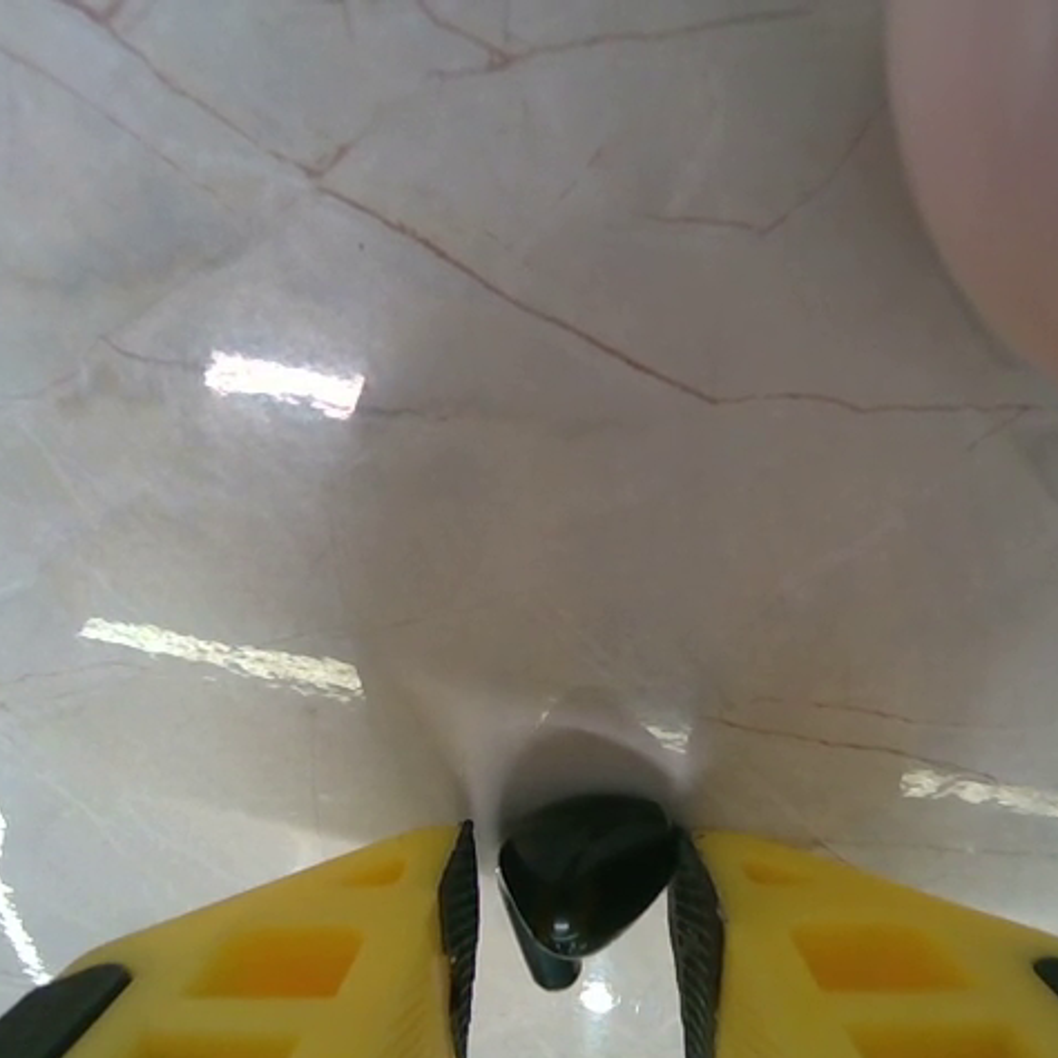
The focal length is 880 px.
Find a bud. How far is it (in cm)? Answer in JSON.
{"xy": [583, 867], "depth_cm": 8.3}
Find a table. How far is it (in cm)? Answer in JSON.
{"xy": [302, 224], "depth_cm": 5.8}
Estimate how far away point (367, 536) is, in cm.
7.2
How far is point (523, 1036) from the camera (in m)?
0.117
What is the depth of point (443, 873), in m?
0.078
